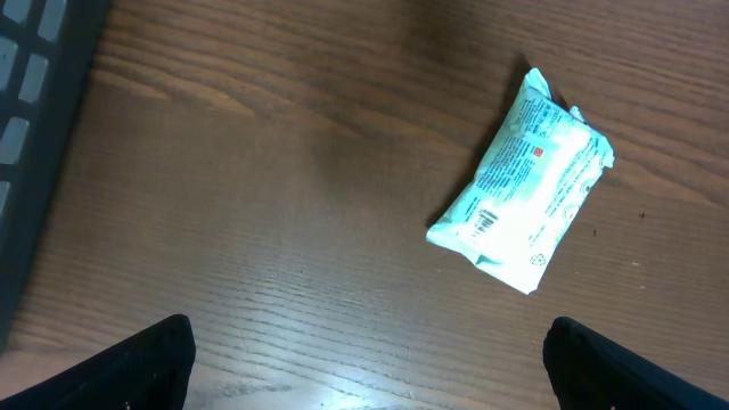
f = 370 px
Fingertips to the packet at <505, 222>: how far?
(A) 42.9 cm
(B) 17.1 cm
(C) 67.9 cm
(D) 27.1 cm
(B)
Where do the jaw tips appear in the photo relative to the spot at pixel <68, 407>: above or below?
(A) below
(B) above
(B)
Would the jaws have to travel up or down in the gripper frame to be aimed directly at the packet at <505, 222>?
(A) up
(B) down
(B)
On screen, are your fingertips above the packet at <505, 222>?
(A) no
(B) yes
(A)
